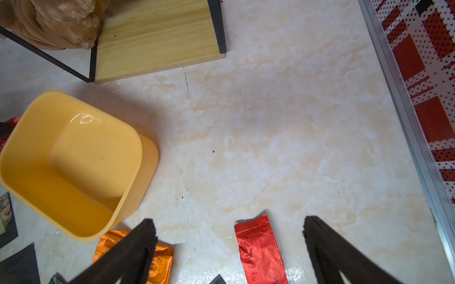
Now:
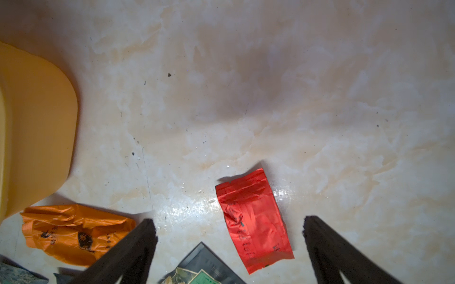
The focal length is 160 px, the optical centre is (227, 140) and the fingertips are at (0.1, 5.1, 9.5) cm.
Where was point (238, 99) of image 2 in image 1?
[252, 168]
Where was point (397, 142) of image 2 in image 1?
[353, 204]
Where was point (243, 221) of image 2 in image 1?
[253, 253]
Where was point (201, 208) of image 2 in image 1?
[221, 243]
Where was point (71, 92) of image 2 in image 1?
[157, 156]
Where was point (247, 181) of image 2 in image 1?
[256, 222]
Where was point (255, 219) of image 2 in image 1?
[261, 252]
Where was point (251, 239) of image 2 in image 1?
[257, 269]
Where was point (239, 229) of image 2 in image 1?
[249, 259]
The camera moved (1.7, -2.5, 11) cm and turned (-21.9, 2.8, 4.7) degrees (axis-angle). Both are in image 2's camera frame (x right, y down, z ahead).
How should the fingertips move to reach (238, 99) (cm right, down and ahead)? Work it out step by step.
Same point in image 1: (252, 168)
Lens distortion: small
Without the rotation = (252, 168) rotated by (21.9, -2.8, -4.7) degrees = (244, 104)
Disparity in x = 244 − 238 = 6 px, too small to triangulate
Estimated depth ≈ 16.2 cm
Right of the camera ≈ 1.1 cm
Down from the camera ≈ -3.9 cm
From the fingertips = (right, down, depth) − fingertips = (1.1, -3.9, 16.2) − (0.1, 5.1, 9.5) = (1.0, -9.0, 6.7) cm
Would the fingertips close on that exact spot? no
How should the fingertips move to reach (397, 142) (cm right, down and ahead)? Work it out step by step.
Same point in image 1: (353, 204)
Lens distortion: small
Without the rotation = (353, 204) rotated by (21.9, -2.8, -4.7) degrees = (336, 130)
Disparity in x = 336 − 397 = -61 px
Pixels from centre = 336 − 227 = 109 px
Depth = (focal length × move right − pixels from centre × move ahead) / disparity = (160 × 1.7 − 109 × 11) / (-61) = (272 − 1199) / (-61) = -927 / (-61) = 15.2 cm
Right of the camera = (x − centre x) × depth / focal length = (397 − 227) × 15.2 / 160 = 16.1 cm
Down from the camera = (y − centre y) × depth / focal length = (142 − 140) × 15.2 / 160 = 0.2 cm
From the fingertips = (right, down, depth) − fingertips = (16.1, 0.2, 15.2) − (0.1, 5.1, 9.5) = (16.0, -4.9, 5.7) cm
Would the fingertips close on that exact spot? no
